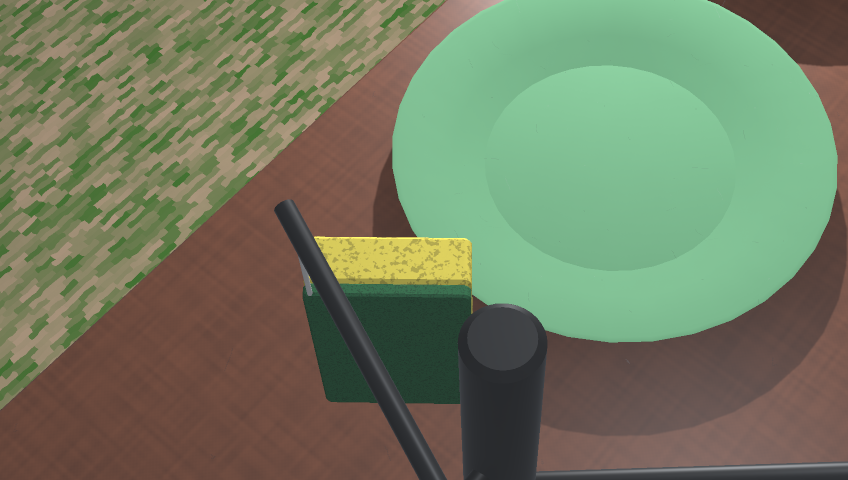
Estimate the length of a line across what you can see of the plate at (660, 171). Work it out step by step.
True size ~ 25.5 cm
Endpoints: (393, 171), (836, 171)
Size in pixels = 836 - 393 = 443 px
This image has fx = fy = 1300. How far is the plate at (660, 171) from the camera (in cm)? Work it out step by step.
Distance = focal length * true size / size in pixels = 1300 * 25.5 / 443 = 74.8 cm
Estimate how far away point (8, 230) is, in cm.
174.4
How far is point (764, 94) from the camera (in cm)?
78.6
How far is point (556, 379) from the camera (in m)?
0.708
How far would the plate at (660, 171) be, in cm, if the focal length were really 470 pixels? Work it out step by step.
Distance = focal length * true size / size in pixels = 470 * 25.5 / 443 = 27.1 cm
